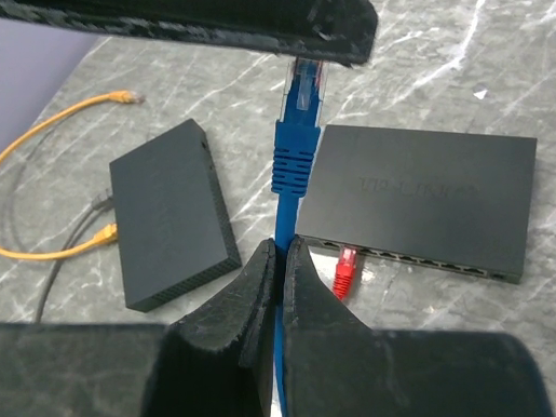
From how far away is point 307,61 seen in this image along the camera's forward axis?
0.120m

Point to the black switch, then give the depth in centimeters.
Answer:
[420,196], 30.1 centimeters

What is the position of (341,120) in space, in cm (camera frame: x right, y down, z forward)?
(5.8, -8.0, 38.2)

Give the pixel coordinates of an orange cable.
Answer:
(11, 146)

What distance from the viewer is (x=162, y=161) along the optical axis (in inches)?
16.16

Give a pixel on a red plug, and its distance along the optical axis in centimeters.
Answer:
[344, 269], 30.7 centimeters

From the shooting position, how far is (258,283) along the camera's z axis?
0.102 meters

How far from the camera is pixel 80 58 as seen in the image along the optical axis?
628mm

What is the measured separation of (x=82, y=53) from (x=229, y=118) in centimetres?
33.3

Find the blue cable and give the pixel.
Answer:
(292, 158)

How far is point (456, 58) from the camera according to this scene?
362mm

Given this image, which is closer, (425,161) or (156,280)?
(425,161)

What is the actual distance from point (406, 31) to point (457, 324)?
10.68 inches

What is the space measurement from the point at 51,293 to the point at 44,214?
9.9cm

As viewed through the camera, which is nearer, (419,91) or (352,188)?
(352,188)

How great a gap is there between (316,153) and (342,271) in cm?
10.0

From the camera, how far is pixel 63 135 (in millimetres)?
530

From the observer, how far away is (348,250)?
0.312 meters

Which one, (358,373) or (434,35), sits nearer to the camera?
(358,373)

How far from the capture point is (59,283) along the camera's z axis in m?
0.432

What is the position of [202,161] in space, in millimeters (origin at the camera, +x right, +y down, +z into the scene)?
(-69, -43, 392)
